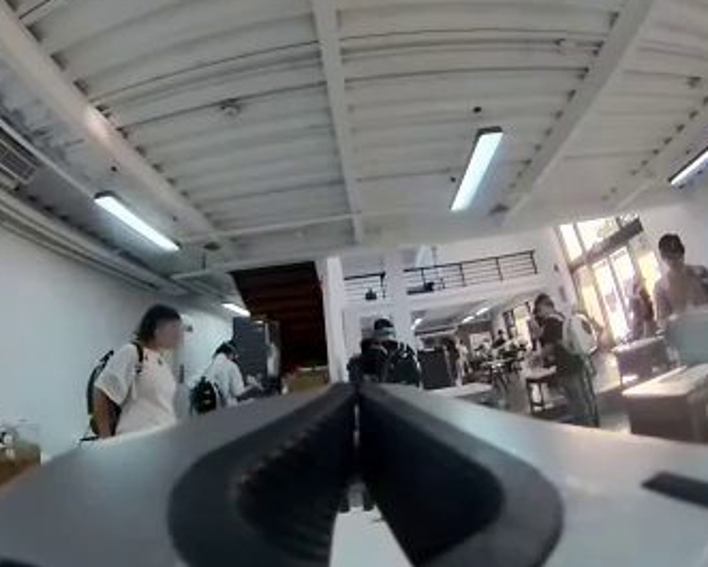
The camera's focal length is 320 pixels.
What's the distance to the spot at <388, 249> from the camera position? In metres, please. 3.90
closer to camera: the spot at <501, 35> or the spot at <599, 167>? spot at <501, 35>
Calculate the distance from the spot at <311, 103> to the spot at <612, 60>. In metres, please. 2.08
Who's farther from the camera here, the spot at <311, 103> or the spot at <97, 33>? spot at <311, 103>
Between the spot at <388, 249> and the spot at <599, 167>, what's the distance? In metres, please. 2.76
Could you estimate how far the spot at <373, 172> is from the camera? In metres, please. 2.78
Length of the straight line joining the spot at <97, 33> and the spot at <373, 172>? In metres, please. 2.30
